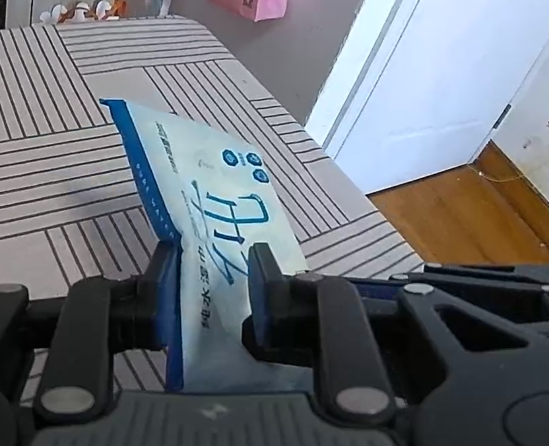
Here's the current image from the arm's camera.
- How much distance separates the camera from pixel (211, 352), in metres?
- About 0.148 m.
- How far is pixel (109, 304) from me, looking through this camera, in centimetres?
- About 9.5 cm.
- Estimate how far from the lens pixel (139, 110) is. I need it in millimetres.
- About 177 mm.
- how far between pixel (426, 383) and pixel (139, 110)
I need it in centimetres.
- About 14.2 cm.
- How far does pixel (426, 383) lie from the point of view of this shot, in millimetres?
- About 77 mm.
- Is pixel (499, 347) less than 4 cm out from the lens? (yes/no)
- No.
